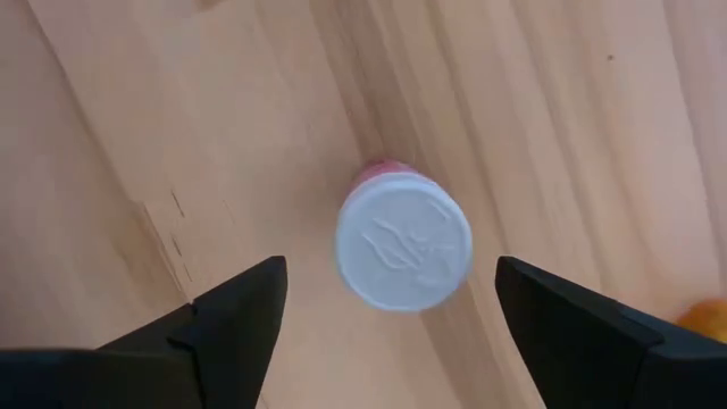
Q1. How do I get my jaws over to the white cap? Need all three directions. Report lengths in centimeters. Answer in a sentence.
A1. The fingertips will meet the white cap after a gripper-frame move of 0.1 cm to the right, 1.4 cm up and 0.5 cm back.

